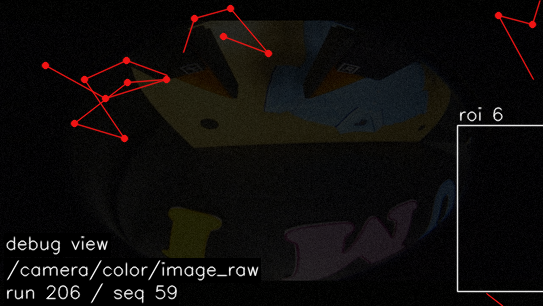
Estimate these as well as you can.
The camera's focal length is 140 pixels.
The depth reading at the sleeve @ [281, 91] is 28 centimeters.
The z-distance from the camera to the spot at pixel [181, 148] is 53 centimeters.
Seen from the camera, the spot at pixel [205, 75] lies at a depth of 8 centimeters.
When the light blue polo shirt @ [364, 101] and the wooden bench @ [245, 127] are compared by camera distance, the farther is the wooden bench.
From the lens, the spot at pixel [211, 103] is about 32 centimeters away.
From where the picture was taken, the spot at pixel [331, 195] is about 33 centimeters away.
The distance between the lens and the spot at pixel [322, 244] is 23 centimeters.
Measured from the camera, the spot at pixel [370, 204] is 29 centimeters away.
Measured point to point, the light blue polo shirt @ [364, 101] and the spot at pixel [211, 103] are 42 centimeters apart.
